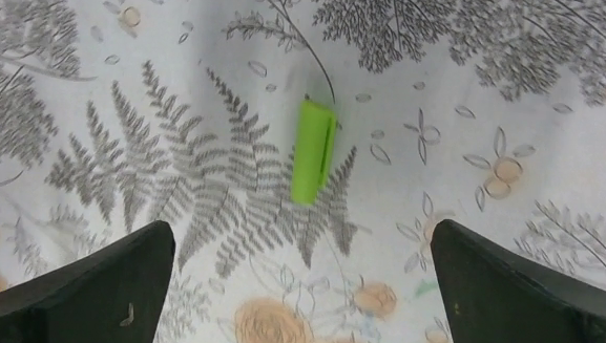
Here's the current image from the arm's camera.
1. Could you tell me how far apart the short bright green plastic cap at (x=314, y=151) and the spot at (x=569, y=156) really are?
3.7 inches
2. For my depth test, please say which of the spot at (x=1, y=258) and the short bright green plastic cap at (x=314, y=151) is the farther object.
the spot at (x=1, y=258)
3. Check whether the spot at (x=505, y=144) lies at a greater depth than the spot at (x=242, y=306).
no
4. is the spot at (x=160, y=171) behind the spot at (x=484, y=35) depth-wise
yes
5. If I drew a straight line from the grey floral tablecloth at (x=506, y=34) to the spot at (x=505, y=144), how long would it be?
1.6 inches
6. What's the distance from my viewpoint to the grey floral tablecloth at (x=506, y=34)?
6.2 inches
7. Depth estimate for the spot at (x=569, y=156), please.
6.4 inches
8. Is the separation between the spot at (x=424, y=86) and the camera under 5 inches?
no
